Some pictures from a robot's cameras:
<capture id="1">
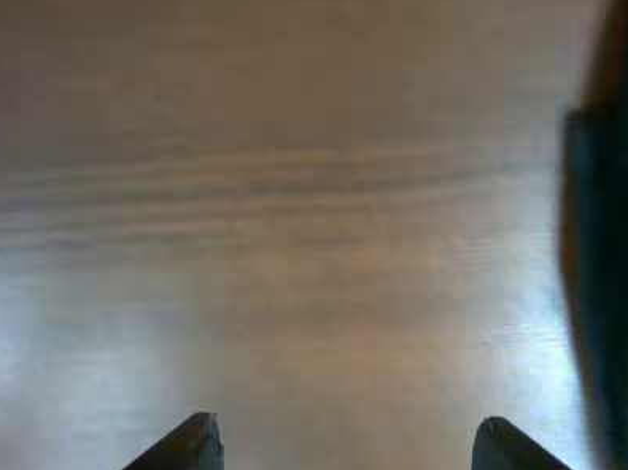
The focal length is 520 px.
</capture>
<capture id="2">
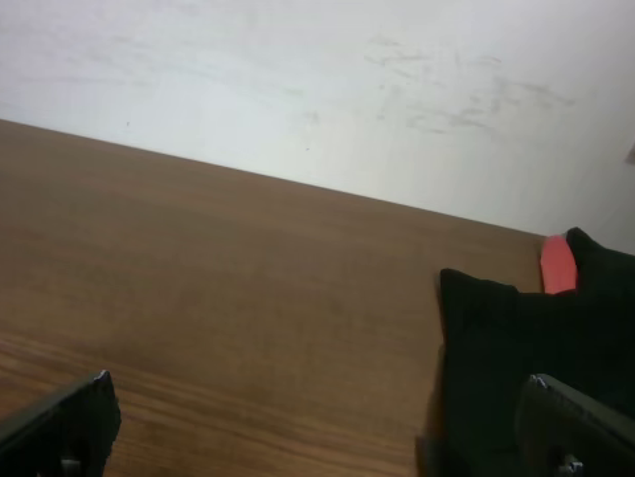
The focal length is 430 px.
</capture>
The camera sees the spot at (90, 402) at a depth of 3.3 inches.
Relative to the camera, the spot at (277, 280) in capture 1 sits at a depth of 9.6 inches.
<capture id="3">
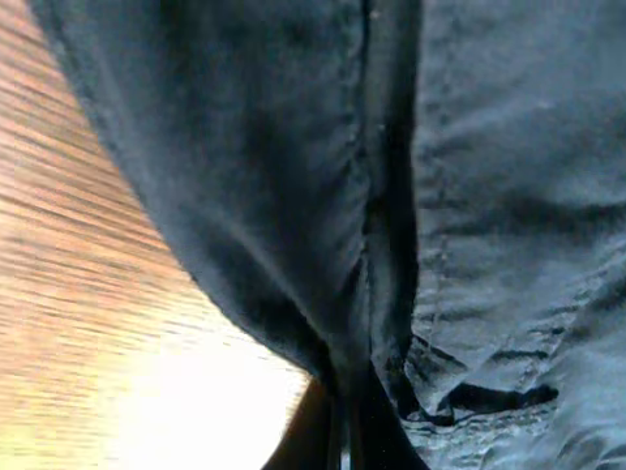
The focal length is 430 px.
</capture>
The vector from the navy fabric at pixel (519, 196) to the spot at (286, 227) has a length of 1.7 inches.
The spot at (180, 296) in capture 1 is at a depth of 10.1 inches.
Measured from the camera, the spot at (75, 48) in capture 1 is 8.5 inches away.
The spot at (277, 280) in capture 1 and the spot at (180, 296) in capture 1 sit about 2.0 inches from each other.
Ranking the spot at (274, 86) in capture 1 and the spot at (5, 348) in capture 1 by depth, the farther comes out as the spot at (5, 348) in capture 1.
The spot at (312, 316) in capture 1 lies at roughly 9.8 inches from the camera.
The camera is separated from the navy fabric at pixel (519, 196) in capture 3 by 3.0 inches.
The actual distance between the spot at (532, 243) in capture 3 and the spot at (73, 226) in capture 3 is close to 3.2 inches.
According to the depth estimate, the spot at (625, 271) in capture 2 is 20.6 inches from the camera.
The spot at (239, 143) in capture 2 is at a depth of 24.2 inches.
